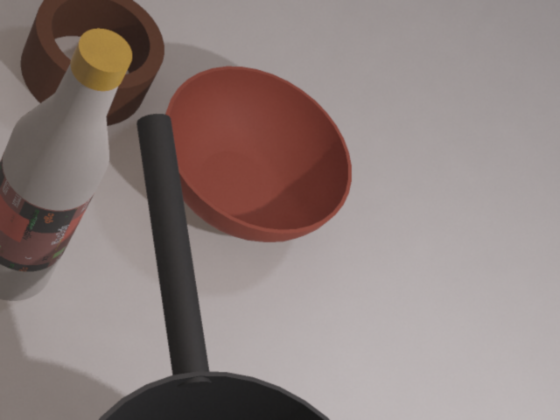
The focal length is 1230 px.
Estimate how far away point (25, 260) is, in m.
0.78
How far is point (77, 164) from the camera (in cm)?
71.4
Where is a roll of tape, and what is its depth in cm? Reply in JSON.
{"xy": [80, 18], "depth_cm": 95.9}
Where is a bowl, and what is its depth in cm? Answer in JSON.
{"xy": [257, 155], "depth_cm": 97.8}
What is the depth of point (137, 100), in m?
0.94
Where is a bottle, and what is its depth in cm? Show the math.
Pixel: (57, 164)
Opposite edges: (9, 140), (97, 186)
Apparent size = sqrt((97 - 9)^2 + (186 - 140)^2) = 99 px
True size ≈ 5.8 cm
Distance = focal length * true size / apparent size = 1230 * 5.8 / 99 = 72.1 cm
